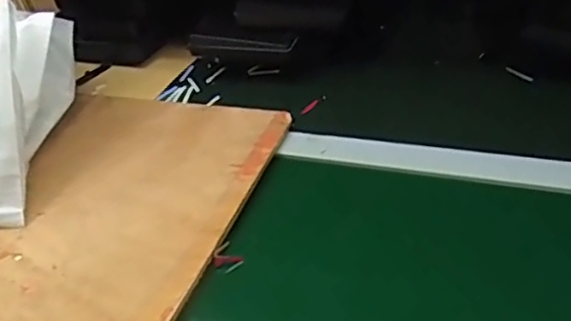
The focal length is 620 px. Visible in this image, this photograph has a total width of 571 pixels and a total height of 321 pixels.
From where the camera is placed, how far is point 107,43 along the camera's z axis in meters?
0.877

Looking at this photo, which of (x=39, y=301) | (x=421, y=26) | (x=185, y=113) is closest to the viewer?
(x=39, y=301)

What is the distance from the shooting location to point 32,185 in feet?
2.211

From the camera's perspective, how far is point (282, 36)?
0.753 m

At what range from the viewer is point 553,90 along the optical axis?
688 mm

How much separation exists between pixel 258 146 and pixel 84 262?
205 mm

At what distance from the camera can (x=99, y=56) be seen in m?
0.894

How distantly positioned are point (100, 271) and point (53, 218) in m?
0.103

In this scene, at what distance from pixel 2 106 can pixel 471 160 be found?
0.461 metres

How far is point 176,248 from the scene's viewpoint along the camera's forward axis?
0.555 m

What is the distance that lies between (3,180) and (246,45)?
308 mm

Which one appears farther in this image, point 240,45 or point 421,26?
point 421,26

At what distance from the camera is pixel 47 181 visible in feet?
2.212

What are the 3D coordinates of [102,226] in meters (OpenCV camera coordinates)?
(-0.172, 0.062, 0.598)

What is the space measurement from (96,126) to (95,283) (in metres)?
0.254

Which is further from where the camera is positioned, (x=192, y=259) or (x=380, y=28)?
(x=380, y=28)

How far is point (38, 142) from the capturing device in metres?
0.699

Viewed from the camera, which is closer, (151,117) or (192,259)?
(192,259)

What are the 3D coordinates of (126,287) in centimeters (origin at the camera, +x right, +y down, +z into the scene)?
(-13.2, 10.6, 53.3)

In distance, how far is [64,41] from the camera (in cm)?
74.6

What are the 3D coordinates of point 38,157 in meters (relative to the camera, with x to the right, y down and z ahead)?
(-0.274, -0.004, 0.711)

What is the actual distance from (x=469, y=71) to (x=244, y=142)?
0.314 meters

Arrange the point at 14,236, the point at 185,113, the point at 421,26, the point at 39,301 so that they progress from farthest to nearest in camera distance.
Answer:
the point at 421,26, the point at 185,113, the point at 14,236, the point at 39,301
